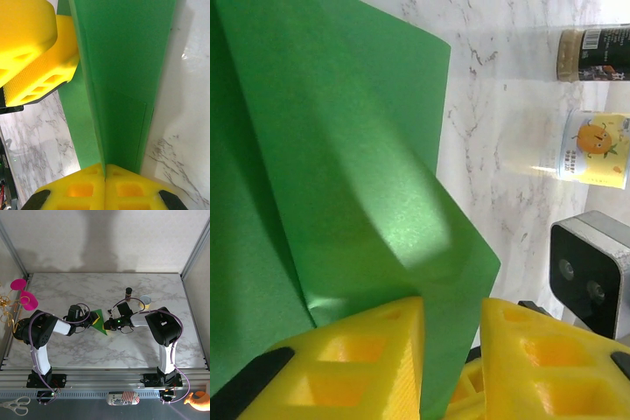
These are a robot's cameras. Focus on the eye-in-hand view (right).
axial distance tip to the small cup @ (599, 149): 23.7cm
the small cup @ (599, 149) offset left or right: Right 13.4cm
